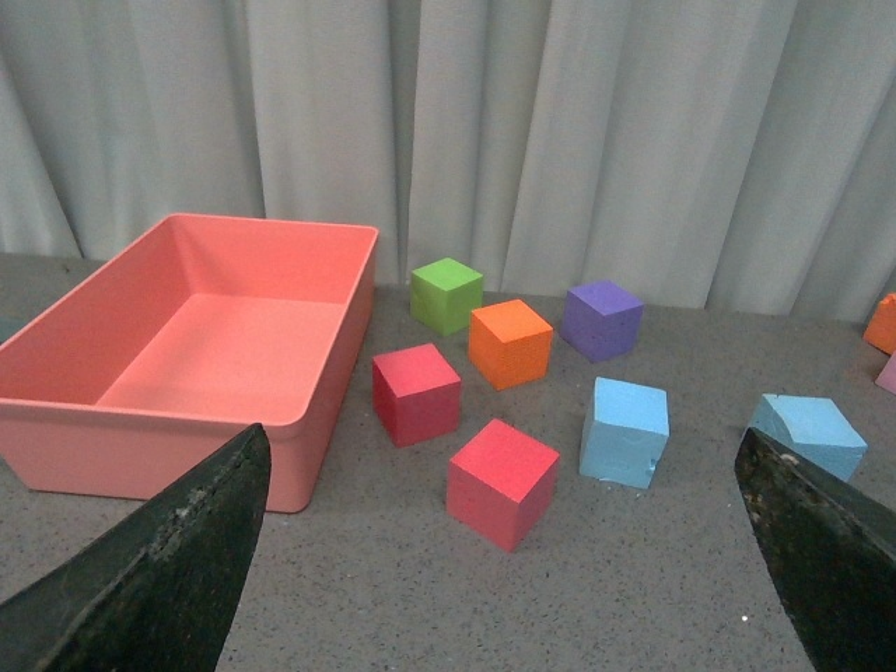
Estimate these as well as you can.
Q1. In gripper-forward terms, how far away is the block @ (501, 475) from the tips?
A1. 21.5 cm.

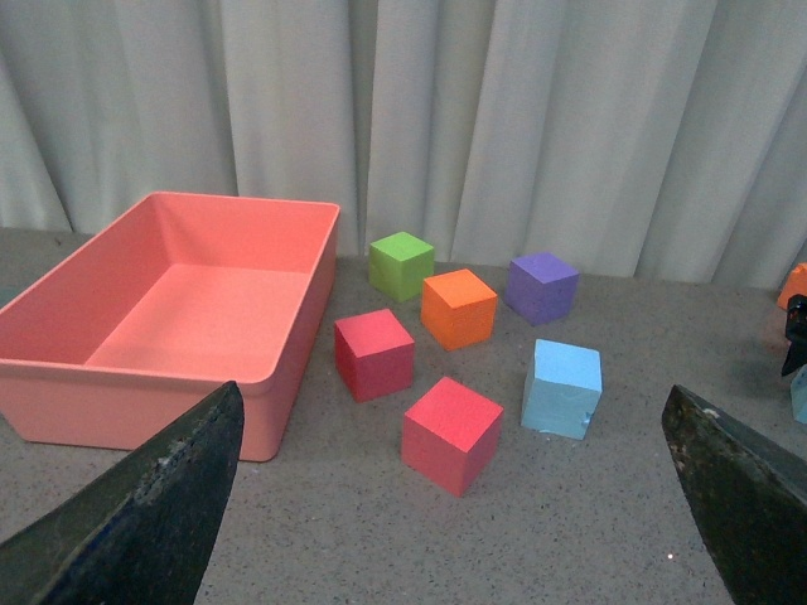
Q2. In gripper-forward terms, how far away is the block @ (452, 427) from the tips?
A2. 21.5 cm.

